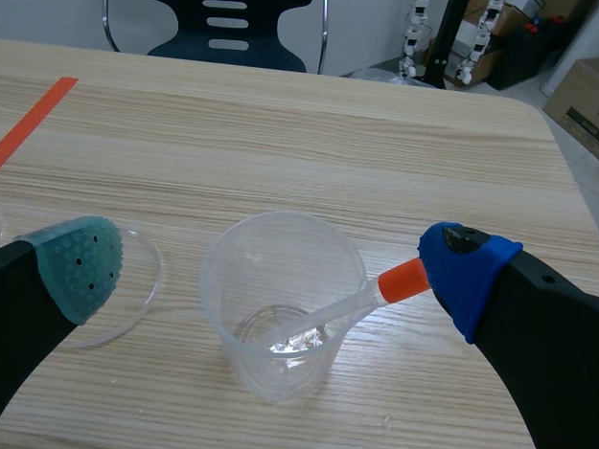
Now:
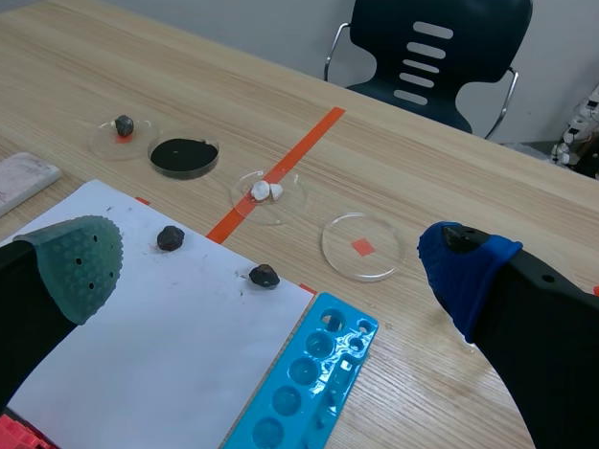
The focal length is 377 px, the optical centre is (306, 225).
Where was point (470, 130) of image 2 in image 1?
[302, 68]
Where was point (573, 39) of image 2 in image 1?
out of view
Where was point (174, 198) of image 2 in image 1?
out of view
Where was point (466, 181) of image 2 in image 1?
[253, 132]
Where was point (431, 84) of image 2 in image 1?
[245, 24]
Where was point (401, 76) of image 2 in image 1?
[209, 21]
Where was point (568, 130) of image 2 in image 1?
[407, 42]
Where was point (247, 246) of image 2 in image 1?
out of view
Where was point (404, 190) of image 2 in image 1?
[164, 172]
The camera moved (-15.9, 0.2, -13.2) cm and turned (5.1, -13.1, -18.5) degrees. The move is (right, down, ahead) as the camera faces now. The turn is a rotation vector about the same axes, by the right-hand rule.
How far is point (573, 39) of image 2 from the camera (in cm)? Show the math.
Same point in image 1: out of view, so can't triangulate
Depth: about 139.8 cm
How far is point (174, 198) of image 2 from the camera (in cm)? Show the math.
Same point in image 1: out of view, so can't triangulate
Depth: about 44.0 cm
